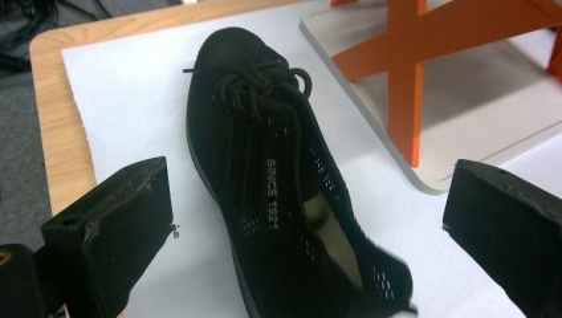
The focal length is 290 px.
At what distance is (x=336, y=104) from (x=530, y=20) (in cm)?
16.8

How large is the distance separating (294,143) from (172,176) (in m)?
0.132

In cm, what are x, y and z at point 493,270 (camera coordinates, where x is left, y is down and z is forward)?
(-5.8, 3.0, 7.7)

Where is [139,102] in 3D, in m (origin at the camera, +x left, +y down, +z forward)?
(0.137, -0.055, 0.278)

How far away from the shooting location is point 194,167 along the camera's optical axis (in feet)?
0.819

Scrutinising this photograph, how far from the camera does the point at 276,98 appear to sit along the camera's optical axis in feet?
0.581

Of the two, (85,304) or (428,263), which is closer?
(85,304)

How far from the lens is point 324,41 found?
0.327 metres

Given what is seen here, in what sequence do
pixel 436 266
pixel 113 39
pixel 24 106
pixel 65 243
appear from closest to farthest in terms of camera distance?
pixel 65 243
pixel 436 266
pixel 113 39
pixel 24 106

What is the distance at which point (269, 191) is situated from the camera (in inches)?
6.74

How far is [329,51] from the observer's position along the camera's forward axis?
0.319 m

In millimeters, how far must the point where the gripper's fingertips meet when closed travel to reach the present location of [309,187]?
47

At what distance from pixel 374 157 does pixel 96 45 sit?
1.028 feet

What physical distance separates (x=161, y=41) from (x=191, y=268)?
0.811ft

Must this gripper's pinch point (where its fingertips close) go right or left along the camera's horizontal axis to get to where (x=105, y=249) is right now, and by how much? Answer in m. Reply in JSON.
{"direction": "left", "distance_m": 0.048}

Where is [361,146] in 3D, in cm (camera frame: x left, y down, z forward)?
(-7.6, -1.2, 27.5)

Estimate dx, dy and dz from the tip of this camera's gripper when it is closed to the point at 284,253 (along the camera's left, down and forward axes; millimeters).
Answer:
(8, 46, 50)

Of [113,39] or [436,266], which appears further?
[113,39]

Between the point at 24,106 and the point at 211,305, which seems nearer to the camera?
the point at 211,305

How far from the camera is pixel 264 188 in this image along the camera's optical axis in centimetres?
17.4

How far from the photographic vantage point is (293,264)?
0.524 feet

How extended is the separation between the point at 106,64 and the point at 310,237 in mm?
281

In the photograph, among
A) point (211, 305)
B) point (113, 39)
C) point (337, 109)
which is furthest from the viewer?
point (113, 39)

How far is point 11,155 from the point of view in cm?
91.2

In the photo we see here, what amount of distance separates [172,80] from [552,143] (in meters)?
0.397

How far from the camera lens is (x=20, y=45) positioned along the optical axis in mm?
1068

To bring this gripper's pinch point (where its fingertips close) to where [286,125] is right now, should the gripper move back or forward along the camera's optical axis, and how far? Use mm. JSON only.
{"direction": "forward", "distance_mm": 50}
